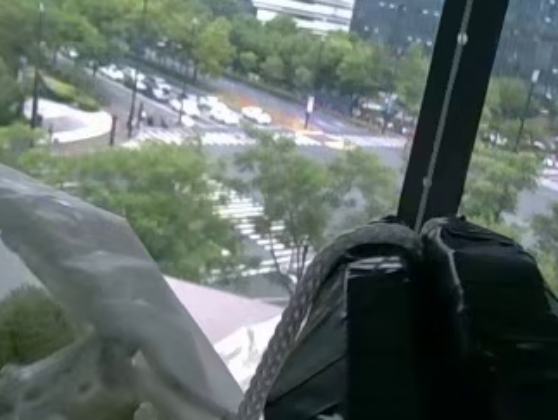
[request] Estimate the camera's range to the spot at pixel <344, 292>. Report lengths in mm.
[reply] That's 74 millimetres.
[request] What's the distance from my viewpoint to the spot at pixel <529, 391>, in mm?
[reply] The camera is 60 millimetres from the spot at pixel <529, 391>.
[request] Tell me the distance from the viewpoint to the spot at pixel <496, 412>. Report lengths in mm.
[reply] The depth is 60 millimetres.
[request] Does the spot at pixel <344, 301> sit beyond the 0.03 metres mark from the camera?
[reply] Yes
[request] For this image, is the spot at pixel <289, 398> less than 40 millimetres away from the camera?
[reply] No
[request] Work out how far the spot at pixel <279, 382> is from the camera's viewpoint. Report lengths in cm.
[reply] 6.8 centimetres.
